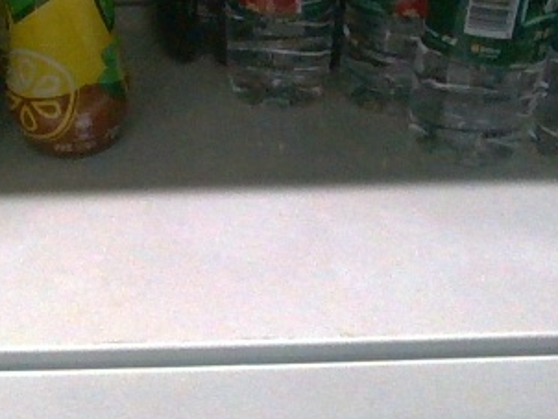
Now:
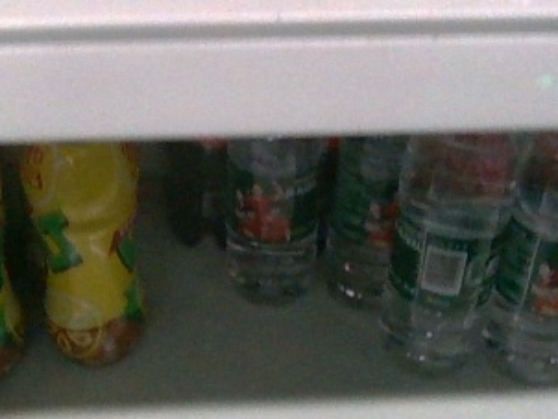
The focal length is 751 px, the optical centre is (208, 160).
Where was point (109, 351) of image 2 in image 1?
[83, 131]
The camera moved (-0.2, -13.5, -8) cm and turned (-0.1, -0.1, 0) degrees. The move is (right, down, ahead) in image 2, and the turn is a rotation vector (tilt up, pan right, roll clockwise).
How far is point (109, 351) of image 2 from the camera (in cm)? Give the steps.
Same point in image 1: (83, 131)
Lens distortion: small
Without the rotation = (83, 131) rotated by (0.1, 0.1, 0) degrees = (84, 130)
Shift in y = 130 - 351 = -221 px
Pixels from centre = 130 - 160 = -30 px
Depth = (focal length * move down - pixels from centre * move ahead) / shift = (751 * (-13.5) - (-30) * (-8)) / (-221) = (-10138.5 - 240) / (-221) = -10378.5 / (-221) = 47.0 cm
